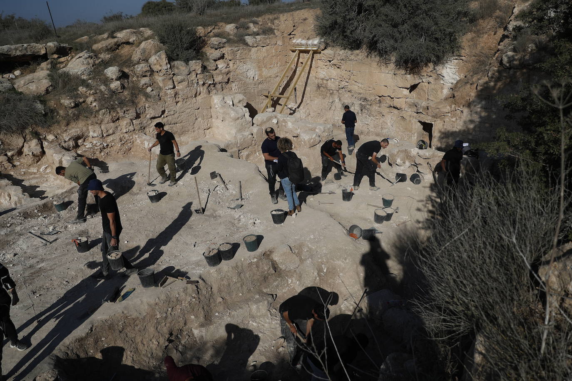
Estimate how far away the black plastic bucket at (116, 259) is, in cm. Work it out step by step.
Endpoints: (112, 250), (119, 270)
Actual size ≈ 37.4 cm
Size in pixels = √((119 − 112)² + (270 − 250)²) = 21 px
Focal length ≈ 330 px
Distance = focal length × actual size / size in pixels = 330 × 37.4 / 21 = 587.7 cm
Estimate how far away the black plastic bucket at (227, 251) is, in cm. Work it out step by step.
Endpoints: (226, 242), (226, 260)
Actual size ≈ 35.2 cm
Size in pixels = 260 − 242 = 18 px
Distance = focal length × actual size / size in pixels = 330 × 35.2 / 18 = 645.3 cm
